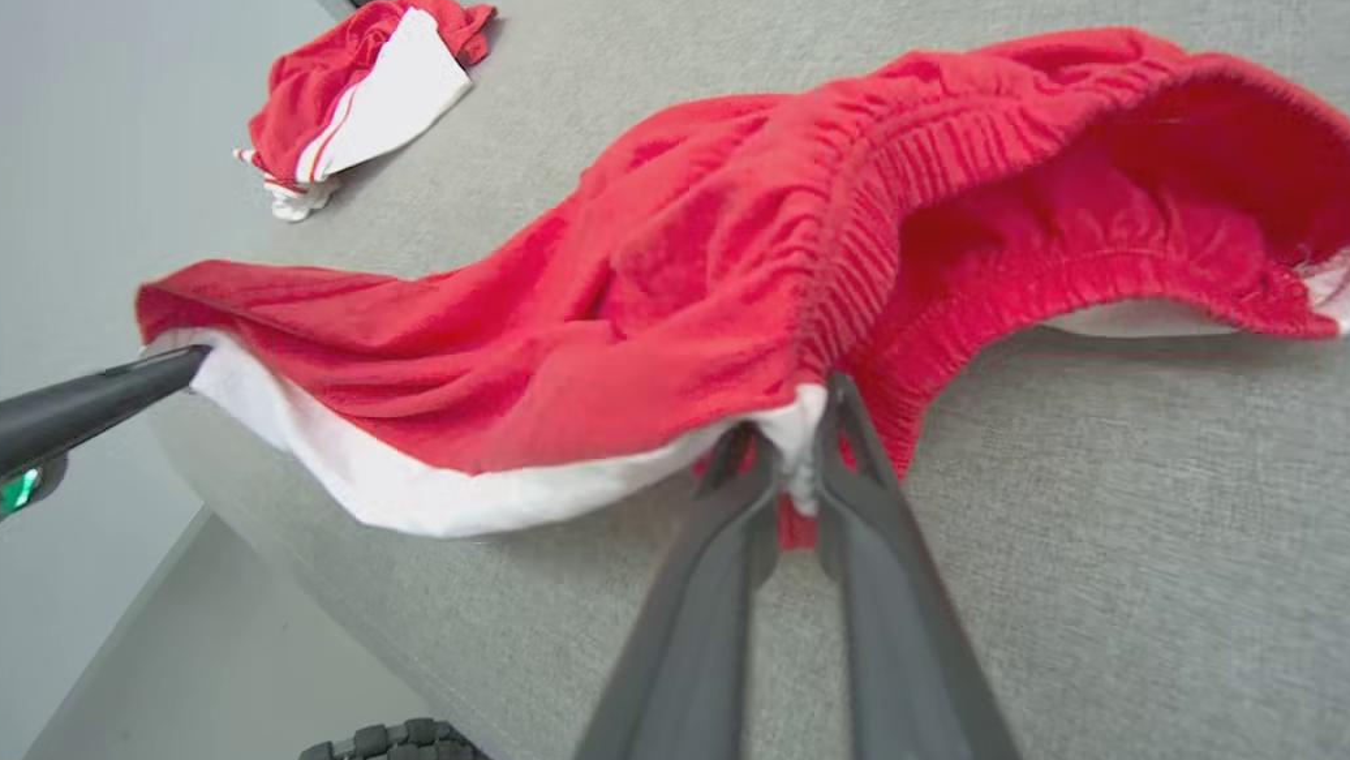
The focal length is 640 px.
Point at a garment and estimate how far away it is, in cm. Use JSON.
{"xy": [1093, 183], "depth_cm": 14.5}
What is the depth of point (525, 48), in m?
0.461
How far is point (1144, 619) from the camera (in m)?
0.142
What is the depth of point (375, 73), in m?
0.483
